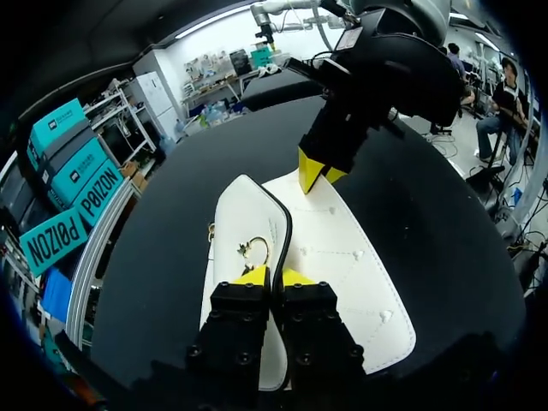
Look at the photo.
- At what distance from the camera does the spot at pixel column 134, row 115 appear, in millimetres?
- 2501 mm
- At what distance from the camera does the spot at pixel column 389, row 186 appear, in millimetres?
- 209 mm
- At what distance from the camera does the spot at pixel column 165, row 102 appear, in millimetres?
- 3268 mm
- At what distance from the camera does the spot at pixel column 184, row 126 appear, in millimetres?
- 3644 mm
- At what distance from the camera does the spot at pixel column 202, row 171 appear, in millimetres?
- 392 mm
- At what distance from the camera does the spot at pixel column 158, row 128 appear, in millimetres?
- 3086 mm
